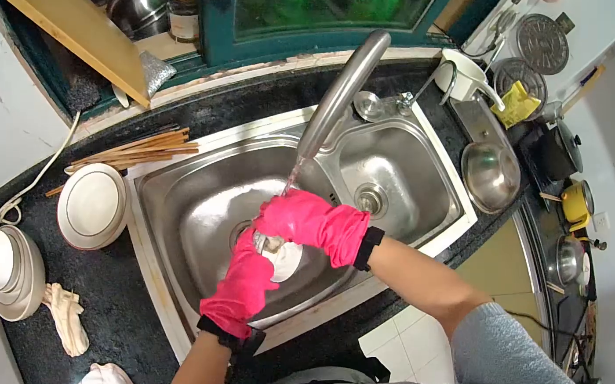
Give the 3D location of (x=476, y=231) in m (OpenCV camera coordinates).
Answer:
(0.452, 0.101, 0.614)

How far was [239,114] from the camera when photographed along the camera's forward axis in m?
0.551

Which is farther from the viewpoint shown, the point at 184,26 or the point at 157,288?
the point at 184,26

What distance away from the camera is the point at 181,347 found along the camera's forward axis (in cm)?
36.8

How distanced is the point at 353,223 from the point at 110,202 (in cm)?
38.6

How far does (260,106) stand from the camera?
561 mm

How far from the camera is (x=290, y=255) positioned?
0.510 metres

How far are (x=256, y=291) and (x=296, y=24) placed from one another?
52.5 centimetres

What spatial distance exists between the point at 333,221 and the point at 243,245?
0.522 ft

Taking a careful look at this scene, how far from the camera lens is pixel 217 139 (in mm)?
512

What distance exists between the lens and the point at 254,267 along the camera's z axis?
0.384 meters

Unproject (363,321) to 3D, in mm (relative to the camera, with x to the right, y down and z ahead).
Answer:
(111, 250, 474)

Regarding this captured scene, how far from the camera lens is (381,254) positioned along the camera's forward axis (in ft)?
1.133

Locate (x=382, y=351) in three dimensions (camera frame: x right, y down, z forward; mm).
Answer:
(433, 883, 1278)

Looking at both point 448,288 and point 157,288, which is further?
point 157,288

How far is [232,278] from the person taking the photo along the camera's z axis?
0.360 m

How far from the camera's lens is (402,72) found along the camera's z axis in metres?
0.702

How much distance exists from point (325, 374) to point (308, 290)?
0.234 meters

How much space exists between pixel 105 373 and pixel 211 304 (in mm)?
298

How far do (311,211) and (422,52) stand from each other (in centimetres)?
65.1
